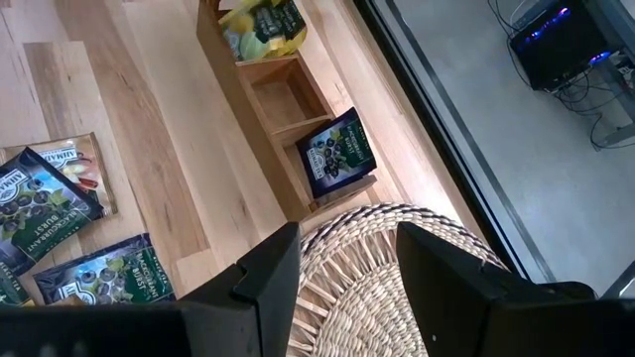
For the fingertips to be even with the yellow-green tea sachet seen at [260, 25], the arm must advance 10.8 inches.
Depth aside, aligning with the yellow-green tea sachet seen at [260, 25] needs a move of 3.1 inches to the left and 3.5 inches up.
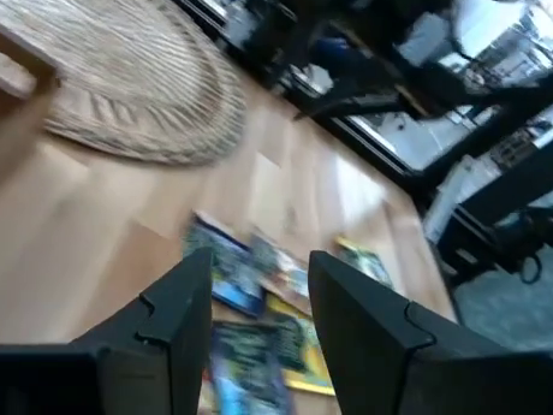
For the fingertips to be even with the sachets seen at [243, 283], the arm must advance 6.1 inches.
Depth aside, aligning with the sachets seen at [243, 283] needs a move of 0.1 inches to the left and 3.9 inches down.
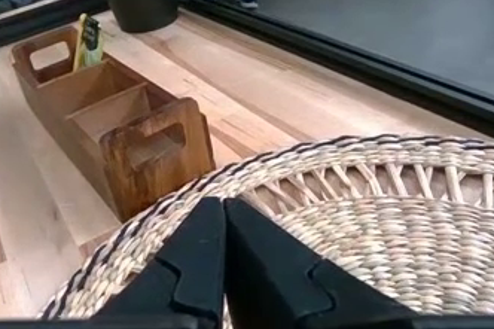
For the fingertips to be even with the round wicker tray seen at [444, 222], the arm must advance 5.4 inches.
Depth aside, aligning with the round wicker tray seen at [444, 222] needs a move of 5.3 inches to the right and 3.4 inches down.
